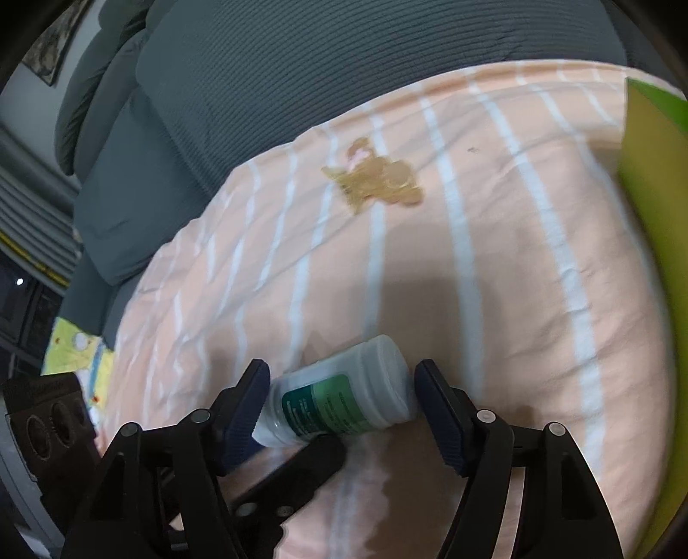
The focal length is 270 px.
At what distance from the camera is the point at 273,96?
0.739 feet

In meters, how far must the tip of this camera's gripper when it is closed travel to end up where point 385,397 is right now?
0.038

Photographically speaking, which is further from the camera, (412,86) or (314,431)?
(412,86)

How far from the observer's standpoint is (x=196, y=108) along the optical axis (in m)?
0.245

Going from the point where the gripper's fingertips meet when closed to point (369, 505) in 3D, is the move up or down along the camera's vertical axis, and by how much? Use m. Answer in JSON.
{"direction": "down", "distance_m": 0.061}

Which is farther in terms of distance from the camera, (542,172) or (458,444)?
(542,172)

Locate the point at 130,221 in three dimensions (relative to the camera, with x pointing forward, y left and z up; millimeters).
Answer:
(396, 431, 149)

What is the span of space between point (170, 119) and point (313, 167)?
252mm

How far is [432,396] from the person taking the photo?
9.0 centimetres

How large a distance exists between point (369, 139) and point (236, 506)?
0.284 meters

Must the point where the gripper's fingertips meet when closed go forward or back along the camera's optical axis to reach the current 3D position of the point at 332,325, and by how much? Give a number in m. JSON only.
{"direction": "forward", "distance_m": 0.027}

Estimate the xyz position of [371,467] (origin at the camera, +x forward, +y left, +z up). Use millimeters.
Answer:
(105, -13, -80)

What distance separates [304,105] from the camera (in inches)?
9.11

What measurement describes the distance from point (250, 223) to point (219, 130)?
14.5cm

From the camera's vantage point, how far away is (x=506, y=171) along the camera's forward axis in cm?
13.2

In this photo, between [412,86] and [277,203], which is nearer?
[412,86]

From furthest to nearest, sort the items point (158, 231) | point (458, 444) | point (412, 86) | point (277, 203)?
point (158, 231) > point (277, 203) > point (412, 86) > point (458, 444)

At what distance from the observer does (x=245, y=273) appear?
0.242 metres

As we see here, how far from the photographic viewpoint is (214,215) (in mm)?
333

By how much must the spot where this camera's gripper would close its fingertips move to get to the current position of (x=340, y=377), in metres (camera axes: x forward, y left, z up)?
(-0.027, 0.002, 0.004)

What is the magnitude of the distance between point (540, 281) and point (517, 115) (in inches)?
5.54

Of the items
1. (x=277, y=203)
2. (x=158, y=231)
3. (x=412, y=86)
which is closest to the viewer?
(x=412, y=86)

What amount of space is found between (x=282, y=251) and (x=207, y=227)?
206mm

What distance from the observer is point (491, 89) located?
0.157m

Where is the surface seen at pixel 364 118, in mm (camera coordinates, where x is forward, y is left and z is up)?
(230, -23, 182)

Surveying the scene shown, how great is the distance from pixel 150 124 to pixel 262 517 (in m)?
0.498

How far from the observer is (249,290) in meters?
0.223
